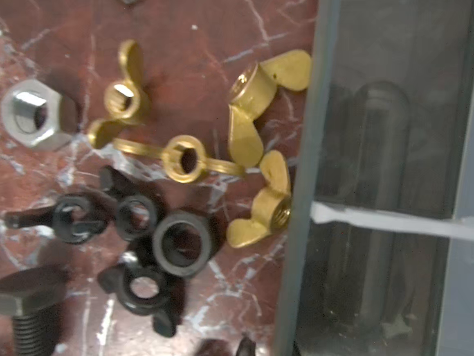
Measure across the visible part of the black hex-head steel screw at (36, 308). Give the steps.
Actual size ≈ 3.3 cm
Opposite edges: (17, 272), (56, 344)
Size in pixels = sqrt((56 - 17)^2 + (344 - 272)^2) = 82 px
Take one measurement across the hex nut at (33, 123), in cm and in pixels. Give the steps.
Actual size ≈ 2.4 cm
Opposite edges: (22, 144), (54, 89)
Size in pixels = sqrt((54 - 22)^2 + (144 - 89)^2) = 64 px
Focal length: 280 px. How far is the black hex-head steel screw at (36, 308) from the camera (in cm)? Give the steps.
Distance = focal length * actual size / size in pixels = 280 * 3.3 / 82 = 11.3 cm
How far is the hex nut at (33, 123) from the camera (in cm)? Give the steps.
Distance = focal length * actual size / size in pixels = 280 * 2.4 / 64 = 10.5 cm
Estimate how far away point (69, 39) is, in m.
0.120
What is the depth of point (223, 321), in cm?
12.0
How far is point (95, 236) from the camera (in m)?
0.121
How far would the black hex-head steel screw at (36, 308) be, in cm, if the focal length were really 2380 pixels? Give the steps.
Distance = focal length * actual size / size in pixels = 2380 * 3.3 / 82 = 95.8 cm
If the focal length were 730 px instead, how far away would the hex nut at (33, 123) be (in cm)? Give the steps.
Distance = focal length * actual size / size in pixels = 730 * 2.4 / 64 = 27.4 cm
